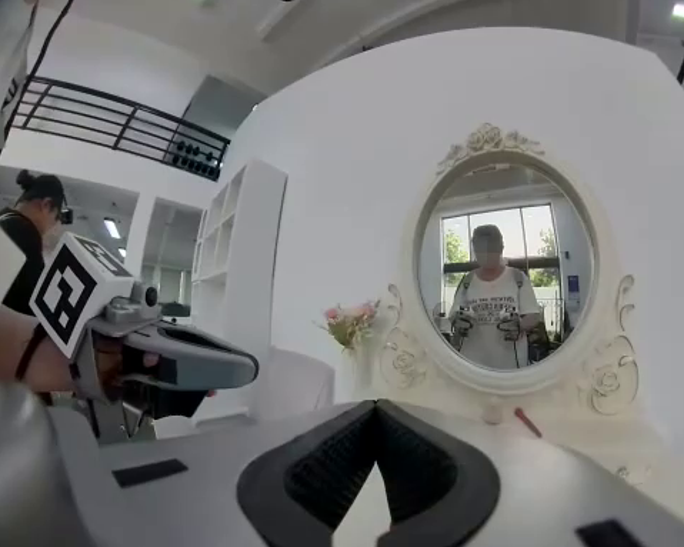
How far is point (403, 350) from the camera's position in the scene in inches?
22.47

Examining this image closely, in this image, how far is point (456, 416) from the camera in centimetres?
41.7

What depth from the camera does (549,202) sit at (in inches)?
15.59

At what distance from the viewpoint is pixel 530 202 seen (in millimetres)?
431

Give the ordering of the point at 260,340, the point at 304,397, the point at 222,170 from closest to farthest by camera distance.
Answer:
the point at 304,397 < the point at 260,340 < the point at 222,170

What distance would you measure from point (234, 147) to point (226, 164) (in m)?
0.28

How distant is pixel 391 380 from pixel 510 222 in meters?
0.56

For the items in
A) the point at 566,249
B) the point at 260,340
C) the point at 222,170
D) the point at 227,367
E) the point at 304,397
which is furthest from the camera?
the point at 222,170

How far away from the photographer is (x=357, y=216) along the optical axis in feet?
2.66

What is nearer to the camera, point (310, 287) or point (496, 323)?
point (496, 323)

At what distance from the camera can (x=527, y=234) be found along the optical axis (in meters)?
0.43

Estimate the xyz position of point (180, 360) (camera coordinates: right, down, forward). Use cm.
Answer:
(-11.4, 5.7, 12.8)

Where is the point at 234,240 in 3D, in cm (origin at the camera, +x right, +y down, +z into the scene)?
(-54.7, -17.2, 107.3)

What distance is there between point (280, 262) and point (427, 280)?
0.83 m

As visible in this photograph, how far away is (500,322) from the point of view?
0.44m

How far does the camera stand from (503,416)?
34.2 centimetres

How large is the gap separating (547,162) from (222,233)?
1.53 metres

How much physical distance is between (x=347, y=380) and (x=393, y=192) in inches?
26.62

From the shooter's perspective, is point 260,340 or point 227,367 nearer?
point 227,367

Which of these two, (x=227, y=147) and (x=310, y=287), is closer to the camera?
(x=310, y=287)

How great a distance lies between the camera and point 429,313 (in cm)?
56.5

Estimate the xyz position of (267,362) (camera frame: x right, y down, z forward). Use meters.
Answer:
(-0.402, 0.457, 1.073)

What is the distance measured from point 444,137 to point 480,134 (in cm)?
13.6
